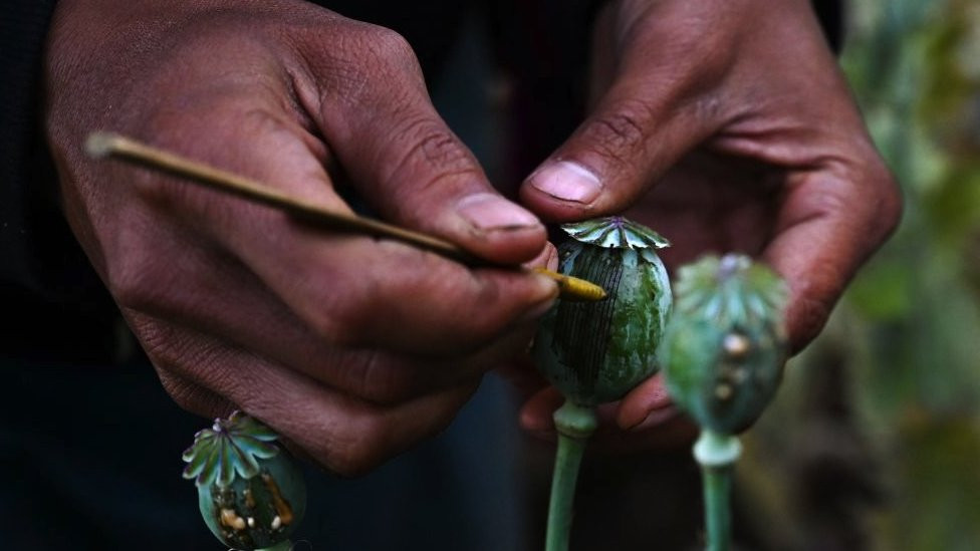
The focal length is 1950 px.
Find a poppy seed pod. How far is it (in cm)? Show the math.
Pixel: (609, 322)
Edges: (583, 404), (628, 220)
Apparent size = √((628 − 583)² + (404 − 220)²) = 189 px
Physical size ≈ 3.7 cm
Distance = focal length × physical size ÷ apparent size = 1950 × 3.7 ÷ 189 = 38.2 cm
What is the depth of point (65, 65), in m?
0.397
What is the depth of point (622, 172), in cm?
43.9
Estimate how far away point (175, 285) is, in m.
0.367
